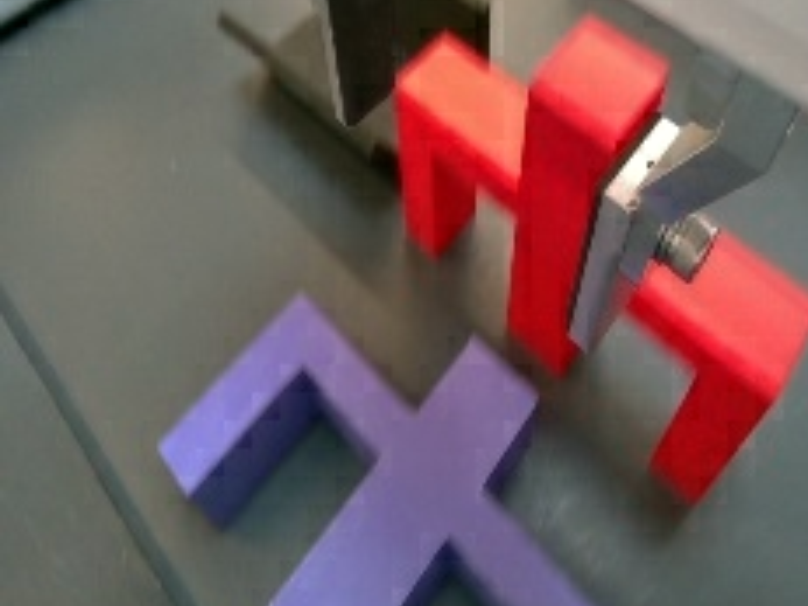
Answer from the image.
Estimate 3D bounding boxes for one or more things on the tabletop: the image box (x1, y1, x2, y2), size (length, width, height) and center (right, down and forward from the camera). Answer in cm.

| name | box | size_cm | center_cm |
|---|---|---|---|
| red plastic block | [395, 18, 668, 375] | [9.2, 3.5, 10.1] | [4.1, -3.7, 21.4] |

